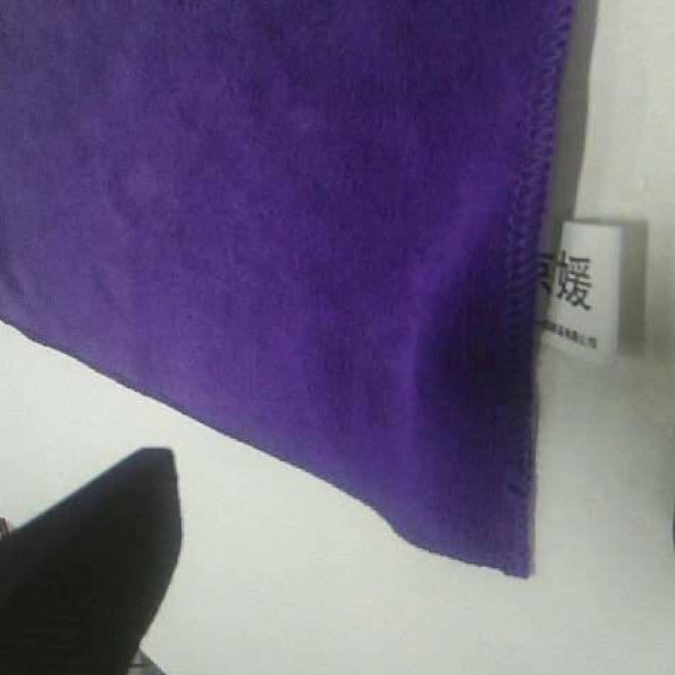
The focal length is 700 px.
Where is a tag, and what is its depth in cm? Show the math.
Position in the image: (580, 274)
Edges: (577, 357), (582, 223)
Size in pixels = sqrt((582 - 577)^2 + (357 - 223)^2) = 134 px
Physical size: about 2.4 cm
Distance = focal length * physical size / size in pixels = 700 * 2.4 / 134 = 12.5 cm
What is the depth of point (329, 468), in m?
0.174
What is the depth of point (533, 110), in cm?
11.8
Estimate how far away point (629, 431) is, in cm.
12.4
